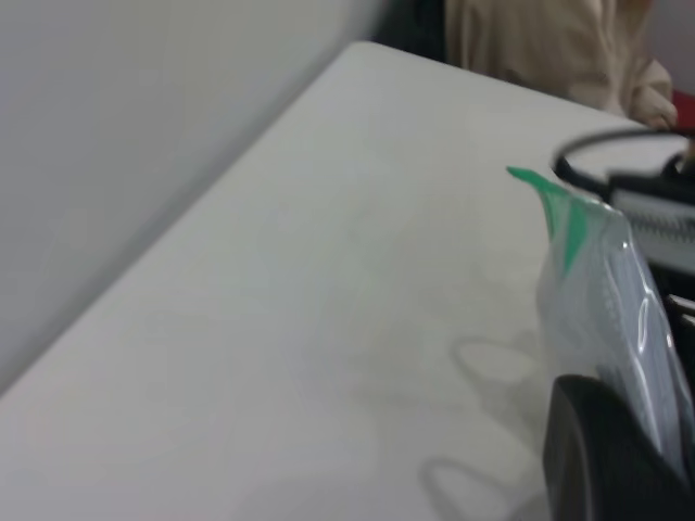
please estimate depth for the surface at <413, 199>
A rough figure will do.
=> 54 cm
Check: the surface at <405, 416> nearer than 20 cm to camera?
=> nope
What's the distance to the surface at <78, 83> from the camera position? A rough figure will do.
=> 39 cm
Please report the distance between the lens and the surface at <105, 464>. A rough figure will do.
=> 32 cm
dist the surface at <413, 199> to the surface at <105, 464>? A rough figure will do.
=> 31 cm
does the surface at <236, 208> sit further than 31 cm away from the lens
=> yep
